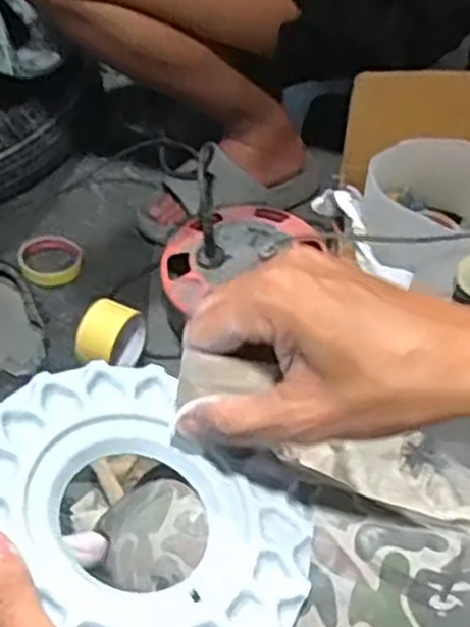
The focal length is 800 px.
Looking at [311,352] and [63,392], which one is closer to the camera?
[311,352]

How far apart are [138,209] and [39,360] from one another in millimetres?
289

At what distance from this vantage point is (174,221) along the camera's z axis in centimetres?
111.7

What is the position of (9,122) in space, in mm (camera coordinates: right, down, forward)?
(-311, -261, 1114)

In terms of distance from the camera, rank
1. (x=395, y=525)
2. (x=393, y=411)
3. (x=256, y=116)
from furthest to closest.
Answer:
(x=256, y=116) → (x=395, y=525) → (x=393, y=411)

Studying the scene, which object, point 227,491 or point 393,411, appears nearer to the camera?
point 393,411

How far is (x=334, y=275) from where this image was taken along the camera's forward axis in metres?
0.340

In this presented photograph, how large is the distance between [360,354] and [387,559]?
12.2 cm

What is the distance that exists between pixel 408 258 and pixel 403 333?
1.921 feet

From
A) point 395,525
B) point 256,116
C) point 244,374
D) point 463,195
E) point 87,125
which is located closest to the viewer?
point 244,374

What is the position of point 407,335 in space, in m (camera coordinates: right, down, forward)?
(0.068, 0.009, 0.322)

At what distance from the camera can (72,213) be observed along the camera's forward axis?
1.168m

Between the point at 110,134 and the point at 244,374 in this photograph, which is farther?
the point at 110,134

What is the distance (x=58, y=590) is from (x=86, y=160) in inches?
39.51

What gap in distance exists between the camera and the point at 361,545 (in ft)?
1.262

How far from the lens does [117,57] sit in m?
0.915

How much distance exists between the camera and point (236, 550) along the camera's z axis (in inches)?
14.30

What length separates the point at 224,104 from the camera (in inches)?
41.02

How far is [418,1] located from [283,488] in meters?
0.699

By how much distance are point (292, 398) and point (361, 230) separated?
562mm

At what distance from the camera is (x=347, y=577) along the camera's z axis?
0.373 meters

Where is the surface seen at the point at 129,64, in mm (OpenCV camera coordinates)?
(-119, -278, 925)

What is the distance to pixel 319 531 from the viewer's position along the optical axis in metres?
0.383
